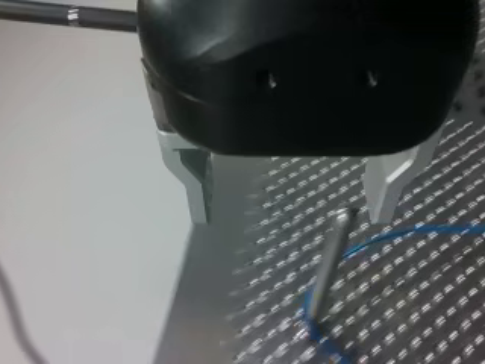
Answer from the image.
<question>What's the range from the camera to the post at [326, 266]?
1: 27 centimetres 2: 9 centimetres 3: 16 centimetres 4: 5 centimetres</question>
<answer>1</answer>
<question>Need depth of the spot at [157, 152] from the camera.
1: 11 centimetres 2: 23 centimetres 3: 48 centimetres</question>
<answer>3</answer>
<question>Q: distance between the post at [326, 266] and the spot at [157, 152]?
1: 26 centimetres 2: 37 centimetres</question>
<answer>1</answer>
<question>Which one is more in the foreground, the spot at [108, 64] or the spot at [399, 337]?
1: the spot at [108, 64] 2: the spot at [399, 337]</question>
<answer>2</answer>
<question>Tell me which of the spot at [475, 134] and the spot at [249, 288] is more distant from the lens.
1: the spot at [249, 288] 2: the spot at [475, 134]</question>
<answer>2</answer>
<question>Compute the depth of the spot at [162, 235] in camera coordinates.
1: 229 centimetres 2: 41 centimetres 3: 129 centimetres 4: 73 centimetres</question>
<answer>2</answer>
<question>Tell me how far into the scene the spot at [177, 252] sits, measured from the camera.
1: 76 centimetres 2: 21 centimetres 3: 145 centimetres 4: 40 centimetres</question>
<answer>4</answer>
